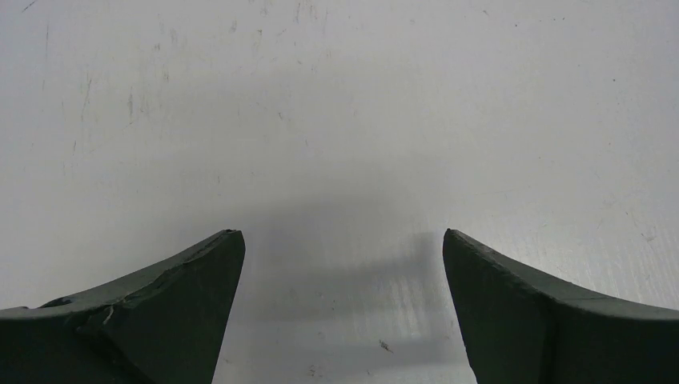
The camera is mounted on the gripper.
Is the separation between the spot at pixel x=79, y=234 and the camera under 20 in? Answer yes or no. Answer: yes
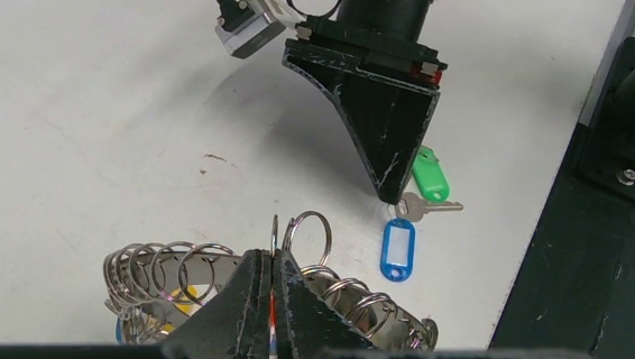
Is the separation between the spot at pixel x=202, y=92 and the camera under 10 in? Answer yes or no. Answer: no
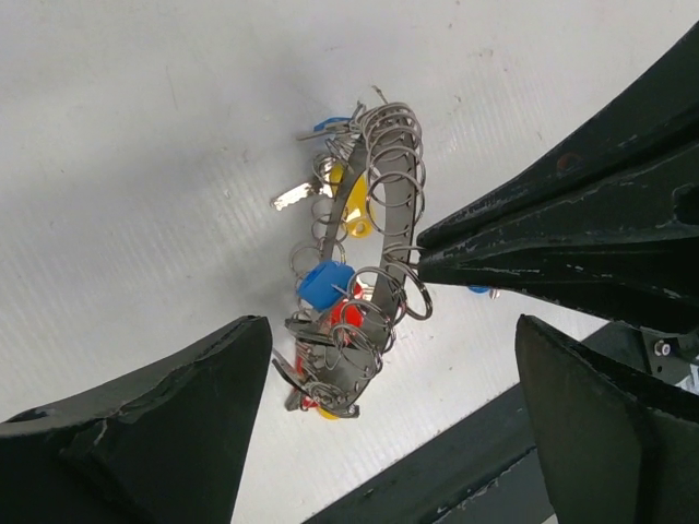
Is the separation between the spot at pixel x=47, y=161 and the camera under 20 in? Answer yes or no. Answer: yes
